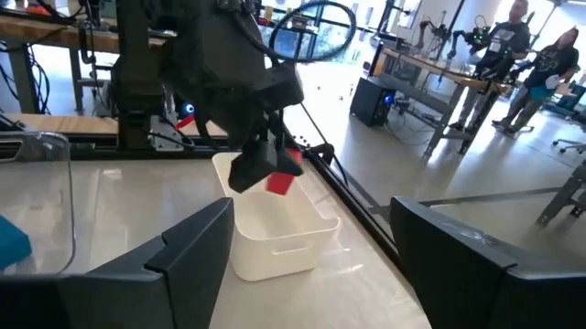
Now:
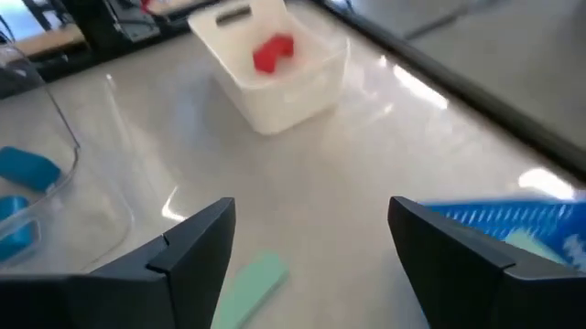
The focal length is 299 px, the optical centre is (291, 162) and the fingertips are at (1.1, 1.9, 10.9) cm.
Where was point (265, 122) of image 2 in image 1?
[247, 267]
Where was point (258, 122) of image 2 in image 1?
[240, 266]
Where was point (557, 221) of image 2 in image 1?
out of view
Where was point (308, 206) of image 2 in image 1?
out of view
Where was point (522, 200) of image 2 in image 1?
out of view
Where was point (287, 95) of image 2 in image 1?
[274, 248]
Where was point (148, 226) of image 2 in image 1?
out of view
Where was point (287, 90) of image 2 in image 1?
[277, 246]
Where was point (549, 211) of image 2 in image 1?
out of view
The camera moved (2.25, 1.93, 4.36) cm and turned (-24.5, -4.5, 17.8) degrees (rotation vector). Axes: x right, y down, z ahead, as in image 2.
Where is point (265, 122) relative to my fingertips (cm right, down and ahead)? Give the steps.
In image 1: (247, 267)
Lens distortion: small
Corrected for the turn = (247, 267) rotated by (24.5, 4.5, -17.8) degrees = (285, 141)
Parallax in x = 285 - 265 = 20 px
Pixels from centre = 285 - 291 = -6 px
Depth = (focal length * move right - pixels from centre * move ahead) / parallax = (299 * 2.25 - (-6) * 4.36) / 20 = (672.75 - (-26.16)) / 20 = 698.91 / 20 = 34.9 cm
Right of the camera = (x - centre x) * depth / focal length = (265 - 291) * 34.9 / 299 = -3.0 cm
Down from the camera = (y - centre y) * depth / focal length = (122 - 162) * 34.9 / 299 = -4.7 cm
From the fingertips = (right, down, depth) - fingertips = (-3.0, -4.7, 34.9) - (1.1, 1.9, 10.9) = (-4.1, -6.6, 24.0) cm
Would the fingertips close on that exact spot? no
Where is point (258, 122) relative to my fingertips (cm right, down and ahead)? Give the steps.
In image 1: (240, 266)
Lens distortion: small
Corrected for the turn = (240, 266) rotated by (24.5, 4.5, -17.8) degrees = (279, 142)
Parallax in x = 279 - 258 = 21 px
Pixels from centre = 279 - 291 = -12 px
Depth = (focal length * move right - pixels from centre * move ahead) / parallax = (299 * 2.25 - (-12) * 4.36) / 21 = (672.75 - (-52.32)) / 21 = 725.07 / 21 = 34.5 cm
Right of the camera = (x - centre x) * depth / focal length = (258 - 291) * 34.5 / 299 = -3.8 cm
Down from the camera = (y - centre y) * depth / focal length = (122 - 162) * 34.5 / 299 = -4.6 cm
From the fingertips = (right, down, depth) - fingertips = (-3.8, -4.6, 34.5) - (1.1, 1.9, 10.9) = (-4.9, -6.5, 23.6) cm
Would the fingertips close on that exact spot? no
